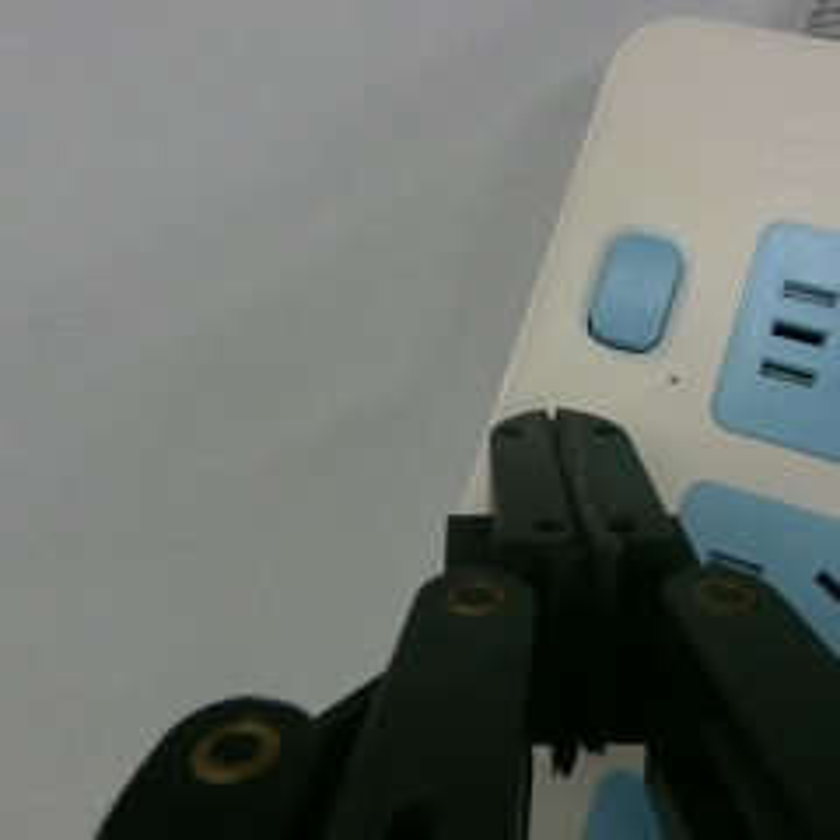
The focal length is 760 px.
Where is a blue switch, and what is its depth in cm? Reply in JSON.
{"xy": [642, 267], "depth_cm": 11.7}
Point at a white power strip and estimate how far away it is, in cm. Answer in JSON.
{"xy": [782, 302], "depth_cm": 11.3}
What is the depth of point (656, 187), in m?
0.12
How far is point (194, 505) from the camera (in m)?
0.15
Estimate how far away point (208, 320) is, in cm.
16.3
